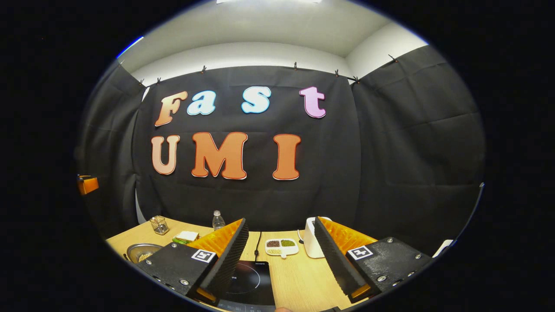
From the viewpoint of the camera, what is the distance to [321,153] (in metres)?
0.86

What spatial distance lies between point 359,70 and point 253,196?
4.922 feet

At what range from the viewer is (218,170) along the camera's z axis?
30.50 inches

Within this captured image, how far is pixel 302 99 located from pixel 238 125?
47.8cm

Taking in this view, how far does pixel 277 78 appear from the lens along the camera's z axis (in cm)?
84.9

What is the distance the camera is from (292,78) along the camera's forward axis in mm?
863

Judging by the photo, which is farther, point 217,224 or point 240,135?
point 240,135

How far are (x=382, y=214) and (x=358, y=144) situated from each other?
0.58 meters

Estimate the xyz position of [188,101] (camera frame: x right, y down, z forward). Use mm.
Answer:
(-653, -479, 770)

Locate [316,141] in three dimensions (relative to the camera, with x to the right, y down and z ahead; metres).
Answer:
(0.244, -0.132, 0.864)

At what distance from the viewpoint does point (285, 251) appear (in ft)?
1.66

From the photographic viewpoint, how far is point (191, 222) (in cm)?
74.6

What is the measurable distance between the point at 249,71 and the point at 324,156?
886 millimetres

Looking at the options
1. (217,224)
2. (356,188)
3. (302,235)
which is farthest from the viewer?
(356,188)

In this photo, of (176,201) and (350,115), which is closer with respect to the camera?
(176,201)

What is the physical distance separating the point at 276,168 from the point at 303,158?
18.0cm

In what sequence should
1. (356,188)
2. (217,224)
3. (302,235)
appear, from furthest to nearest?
(356,188), (302,235), (217,224)

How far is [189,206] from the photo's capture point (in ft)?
2.46

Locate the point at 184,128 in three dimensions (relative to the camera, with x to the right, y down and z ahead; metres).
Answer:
(-0.638, -0.240, 0.763)

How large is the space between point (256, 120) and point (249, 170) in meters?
0.35

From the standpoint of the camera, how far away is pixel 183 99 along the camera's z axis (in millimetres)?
765

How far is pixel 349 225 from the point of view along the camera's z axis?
2.805 feet
